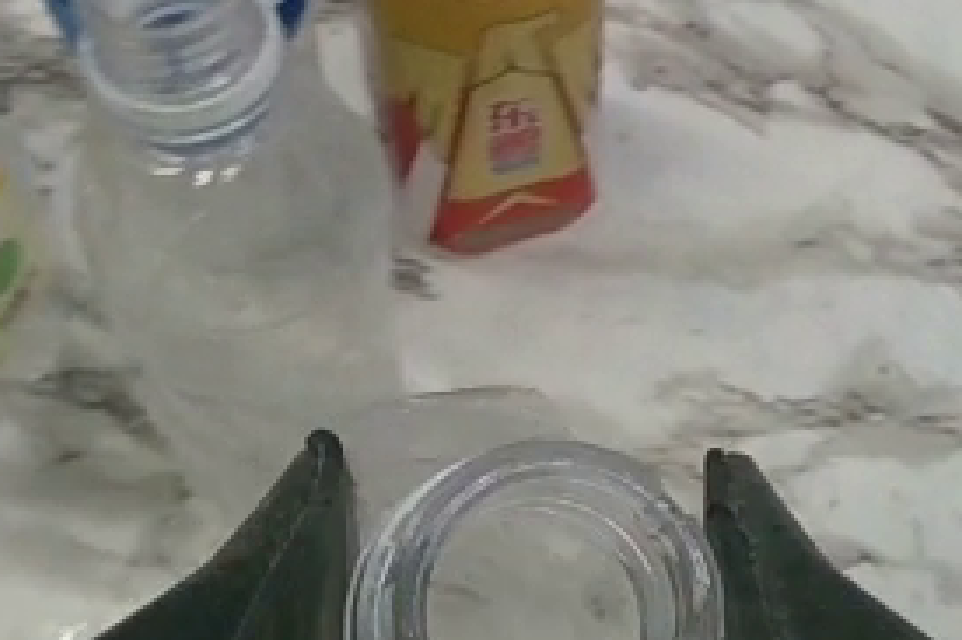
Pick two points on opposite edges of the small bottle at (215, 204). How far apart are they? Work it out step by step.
True size ≈ 5.7 cm
Edges: (84, 257), (373, 142)
Apparent size = √((373 − 84)² + (257 − 142)²) = 311 px
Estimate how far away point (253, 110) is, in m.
0.222
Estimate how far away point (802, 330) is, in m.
0.420
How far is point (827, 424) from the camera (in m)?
0.408
